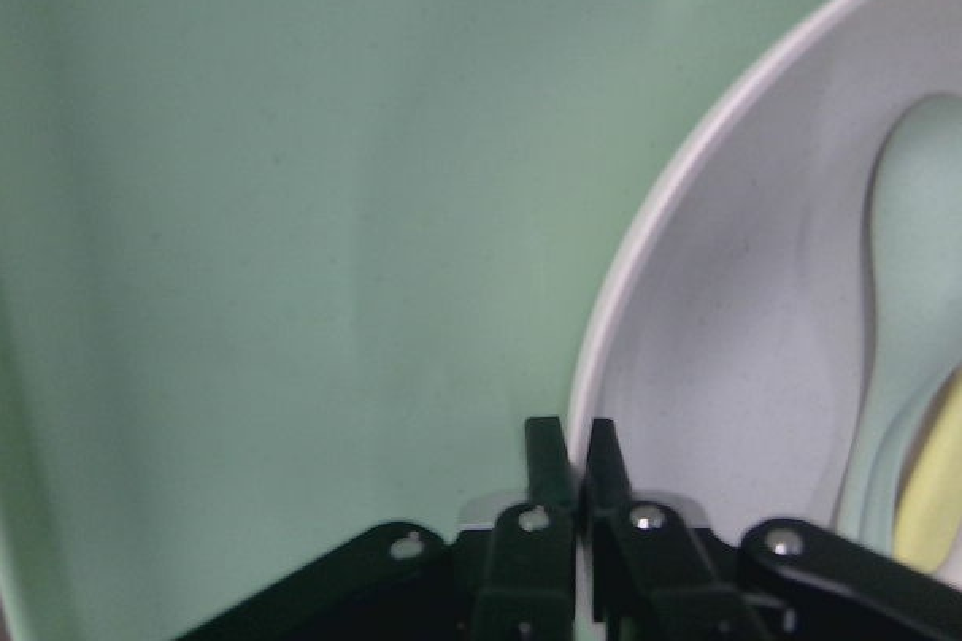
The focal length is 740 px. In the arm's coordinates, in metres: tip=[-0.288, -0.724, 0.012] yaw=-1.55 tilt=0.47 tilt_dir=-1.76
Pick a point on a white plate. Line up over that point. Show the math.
White plate: at (724, 357)
Going straight down, the gripper lands at: (550, 445)
Offset right in the picture ~ 0.045 m
Offset up in the picture ~ 0.013 m
Picture right, in the arm's axes = (cos(yaw), sin(yaw)) = (cos(-1.55), sin(-1.55)) = (0.021, -1.000)
Picture up, in the arm's axes = (-sin(yaw), cos(yaw)) = (1.000, 0.021)
Move = offset right * picture right + offset up * picture up = 0.045 * (0.021, -1.000) + 0.013 * (1.000, 0.021) = (0.014, -0.045) m
New position = tip + move = (-0.288, -0.724) + (0.014, -0.045) = (-0.274, -0.769) m
Distance to move = sqrt(0.014**2 + (-0.045)**2) = 0.047 m
Lined up before the move (within 0.02 m)? 0.047 >= 0.02, so no
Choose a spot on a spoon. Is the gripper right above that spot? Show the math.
Spoon: at (940, 192)
Going straight down, the gripper lands at: (550, 445)
Offset right in the picture ~ 0.096 m
Offset up in the picture ~ 0.051 m
Picture right, in the arm's axes = (cos(yaw), sin(yaw)) = (cos(-1.55), sin(-1.55)) = (0.021, -1.000)
Picture up, in the arm's axes = (-sin(yaw), cos(yaw)) = (1.000, 0.021)
Move = offset right * picture right + offset up * picture up = 0.096 * (0.021, -1.000) + 0.051 * (1.000, 0.021) = (0.053, -0.095) m
New position = tip + move = (-0.288, -0.724) + (0.053, -0.095) = (-0.235, -0.819) m
Distance to move = sqrt(0.053**2 + (-0.095)**2) = 0.109 m
Lined up (within 0.02 m)? 0.109 >= 0.02, so no
